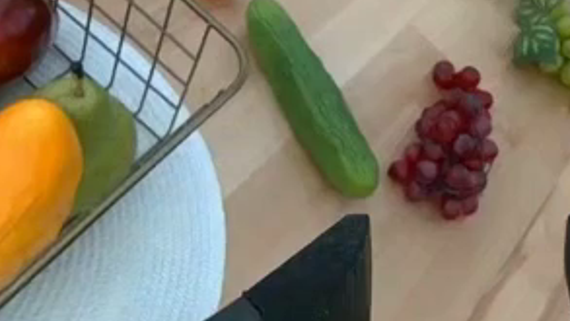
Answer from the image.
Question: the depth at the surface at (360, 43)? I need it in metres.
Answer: ~0.515 metres.

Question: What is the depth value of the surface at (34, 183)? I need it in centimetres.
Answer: ~31.1 centimetres.

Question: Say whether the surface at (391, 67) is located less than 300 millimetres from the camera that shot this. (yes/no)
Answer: No.

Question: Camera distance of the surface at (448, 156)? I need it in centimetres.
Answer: ~45.9 centimetres.

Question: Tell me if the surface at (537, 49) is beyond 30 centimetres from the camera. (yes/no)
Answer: Yes.

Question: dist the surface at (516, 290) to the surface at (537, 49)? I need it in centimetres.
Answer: ~20.9 centimetres.

